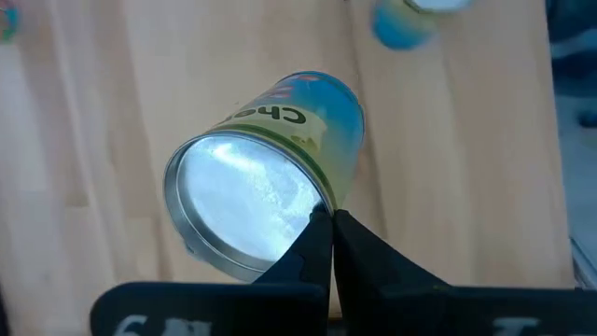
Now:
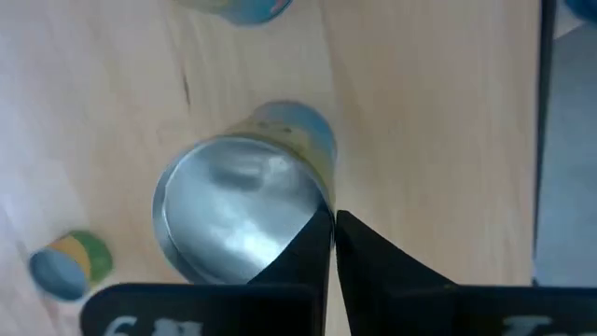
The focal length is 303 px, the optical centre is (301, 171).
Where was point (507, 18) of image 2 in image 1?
[532, 50]
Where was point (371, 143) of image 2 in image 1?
[465, 117]
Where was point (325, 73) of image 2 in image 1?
[438, 76]
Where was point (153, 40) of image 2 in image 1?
[312, 63]
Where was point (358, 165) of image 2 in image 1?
[457, 131]
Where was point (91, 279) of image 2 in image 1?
hidden
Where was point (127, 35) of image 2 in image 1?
[294, 59]
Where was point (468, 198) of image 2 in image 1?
[522, 150]
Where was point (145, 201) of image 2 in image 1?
hidden
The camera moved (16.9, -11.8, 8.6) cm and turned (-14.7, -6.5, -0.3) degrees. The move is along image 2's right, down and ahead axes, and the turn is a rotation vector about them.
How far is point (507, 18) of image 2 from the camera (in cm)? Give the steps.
In image 1: (532, 50)
Lens distortion: small
Without the rotation = (532, 50) rotated by (14.7, 6.5, 0.3) degrees = (640, -73)
Shift in x = 640 - 507 = 133 px
Pixels from centre = 640 - 301 = 339 px
Depth = (focal length * move right - pixels from centre * move ahead) / shift = (303 * 16.9 - 339 * 8.6) / 133 = (5120.7 - 2915.4) / 133 = 2205.3 / 133 = 16.6 cm
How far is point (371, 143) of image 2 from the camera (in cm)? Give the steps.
In image 1: (465, 117)
Lens distortion: small
Without the rotation = (465, 117) rotated by (14.7, 6.5, 0.3) degrees = (531, 24)
Shift in x = 531 - 371 = 160 px
Pixels from centre = 531 - 301 = 230 px
Depth = (focal length * move right - pixels from centre * move ahead) / shift = (303 * 16.9 - 230 * 8.6) / 160 = (5120.7 - 1978) / 160 = 3142.7 / 160 = 19.6 cm
